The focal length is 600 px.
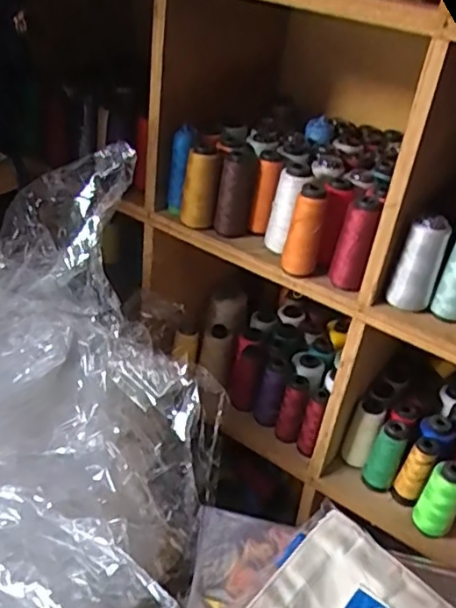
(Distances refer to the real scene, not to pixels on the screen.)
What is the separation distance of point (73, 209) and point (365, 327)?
0.394 meters

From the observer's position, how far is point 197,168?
78.4 centimetres

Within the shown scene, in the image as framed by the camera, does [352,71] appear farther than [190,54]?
Yes

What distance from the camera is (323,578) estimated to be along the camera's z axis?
536 mm

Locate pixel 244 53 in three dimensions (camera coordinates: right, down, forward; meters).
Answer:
(0.022, -0.339, 0.813)

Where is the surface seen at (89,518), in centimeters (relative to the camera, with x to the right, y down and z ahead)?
(-15.7, 24.3, 66.9)

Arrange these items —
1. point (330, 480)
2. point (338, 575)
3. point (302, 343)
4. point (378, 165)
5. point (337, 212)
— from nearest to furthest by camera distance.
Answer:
point (338, 575), point (337, 212), point (378, 165), point (330, 480), point (302, 343)

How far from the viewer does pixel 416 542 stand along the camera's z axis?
0.825 meters

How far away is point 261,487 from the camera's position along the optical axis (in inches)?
46.56

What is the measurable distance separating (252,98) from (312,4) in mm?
297

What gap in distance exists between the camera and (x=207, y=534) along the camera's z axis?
629 millimetres

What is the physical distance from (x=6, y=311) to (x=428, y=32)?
1.808 feet

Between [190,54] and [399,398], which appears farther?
[399,398]

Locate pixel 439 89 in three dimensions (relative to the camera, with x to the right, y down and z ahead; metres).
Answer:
(0.206, -0.209, 0.592)

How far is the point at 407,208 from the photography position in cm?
66.4

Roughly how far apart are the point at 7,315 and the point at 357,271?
0.429m

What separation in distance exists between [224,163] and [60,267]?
25.0 centimetres

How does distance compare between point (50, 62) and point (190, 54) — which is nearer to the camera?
point (190, 54)

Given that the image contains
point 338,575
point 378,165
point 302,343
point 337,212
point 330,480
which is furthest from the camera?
point 302,343

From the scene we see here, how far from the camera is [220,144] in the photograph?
0.803 meters

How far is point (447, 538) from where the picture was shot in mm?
822

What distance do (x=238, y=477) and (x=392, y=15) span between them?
86.6 centimetres

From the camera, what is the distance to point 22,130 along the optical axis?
0.929m
